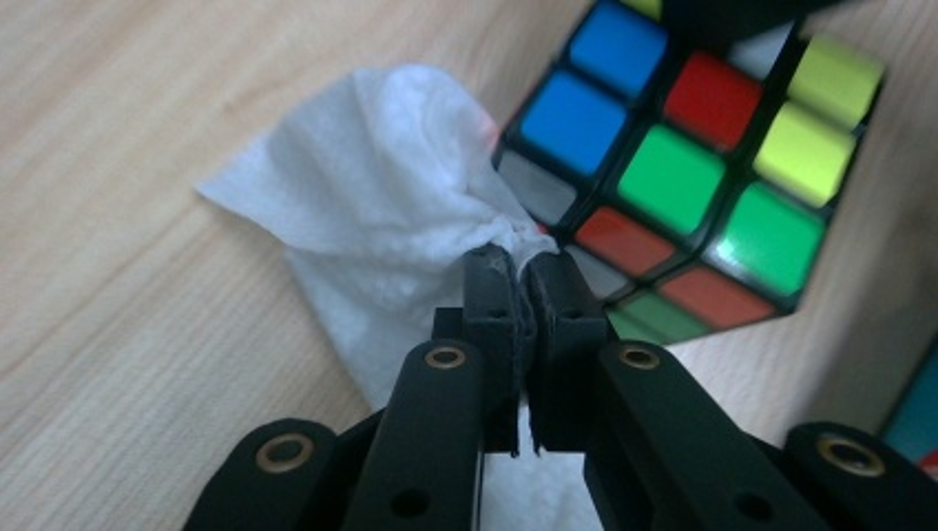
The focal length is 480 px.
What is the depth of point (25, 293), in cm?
11.6
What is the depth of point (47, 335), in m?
0.114
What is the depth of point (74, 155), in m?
0.127
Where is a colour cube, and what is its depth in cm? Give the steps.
Location: (675, 155)
Edges: (519, 108), (828, 225)
Apparent size = √((828 - 519)² + (225 - 108)²) = 330 px
Physical size ≈ 5.7 cm
Depth = focal length · physical size / apparent size = 480 · 5.7 / 330 = 8.3 cm
